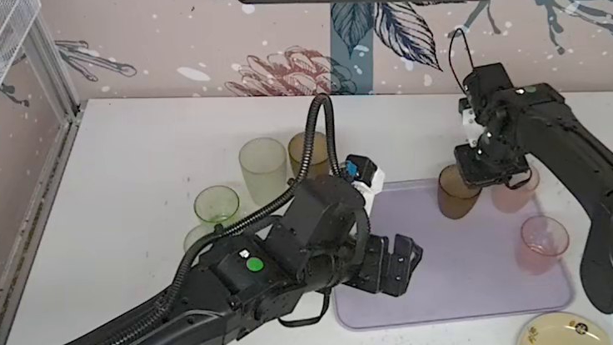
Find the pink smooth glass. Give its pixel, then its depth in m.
(535, 253), 0.922 m
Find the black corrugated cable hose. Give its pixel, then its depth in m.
(291, 190), 0.586 m
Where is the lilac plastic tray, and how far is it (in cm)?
(470, 266), 98.5 cm
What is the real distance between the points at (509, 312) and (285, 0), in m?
0.583
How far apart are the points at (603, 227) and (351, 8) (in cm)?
67.1
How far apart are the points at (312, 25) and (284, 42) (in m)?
0.067
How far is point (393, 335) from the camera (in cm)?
91.5
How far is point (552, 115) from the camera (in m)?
0.726
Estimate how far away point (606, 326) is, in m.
0.638
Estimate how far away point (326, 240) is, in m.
0.583
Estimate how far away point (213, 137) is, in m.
1.250
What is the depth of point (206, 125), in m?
1.248
